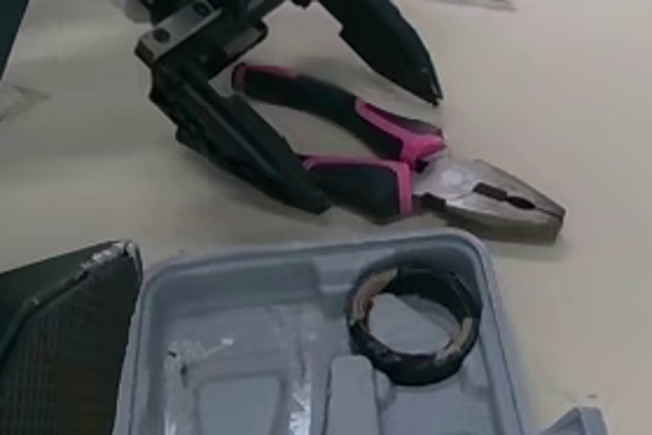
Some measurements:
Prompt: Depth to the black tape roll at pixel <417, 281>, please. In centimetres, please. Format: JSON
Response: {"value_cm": 31.3}

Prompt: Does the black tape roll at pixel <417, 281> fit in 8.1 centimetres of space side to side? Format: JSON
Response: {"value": true}

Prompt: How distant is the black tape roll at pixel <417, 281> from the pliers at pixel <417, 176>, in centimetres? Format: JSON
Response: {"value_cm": 4.9}

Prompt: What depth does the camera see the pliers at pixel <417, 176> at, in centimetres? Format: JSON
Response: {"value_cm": 34.6}

